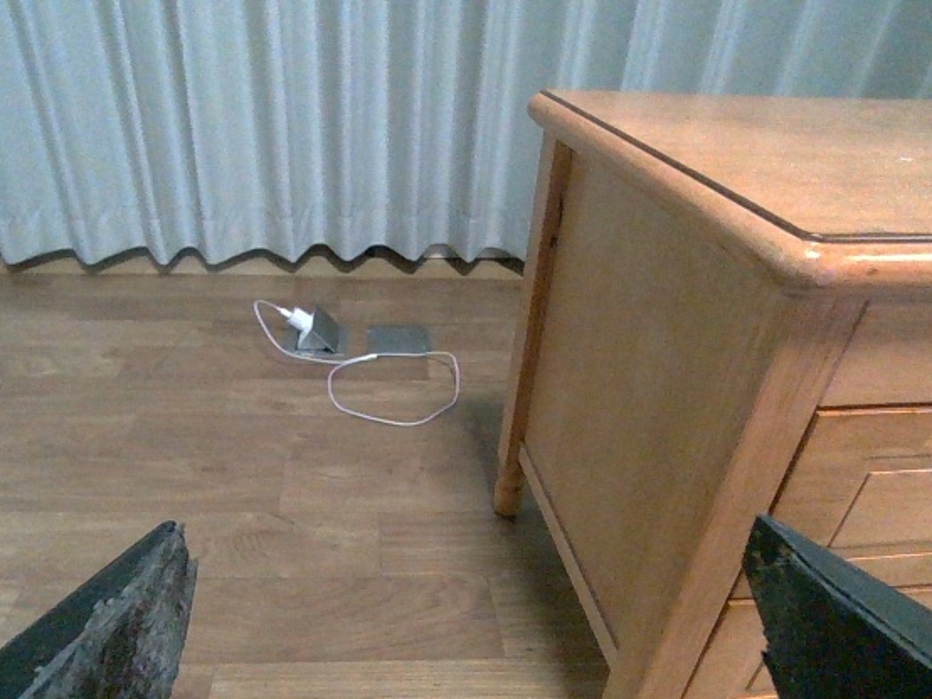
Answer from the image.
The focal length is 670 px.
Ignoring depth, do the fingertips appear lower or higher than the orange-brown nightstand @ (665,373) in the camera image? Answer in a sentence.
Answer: The fingertips are lower in the camera image.
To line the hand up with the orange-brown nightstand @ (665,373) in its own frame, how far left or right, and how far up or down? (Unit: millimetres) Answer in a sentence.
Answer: The sideways and vertical offset from the gripper's axis to the orange-brown nightstand @ (665,373) is 174 mm right and 133 mm down.
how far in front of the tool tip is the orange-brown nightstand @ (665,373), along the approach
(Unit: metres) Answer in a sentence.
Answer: Along the tool axis, the orange-brown nightstand @ (665,373) sits beyond the tool tip by 0.328 m.
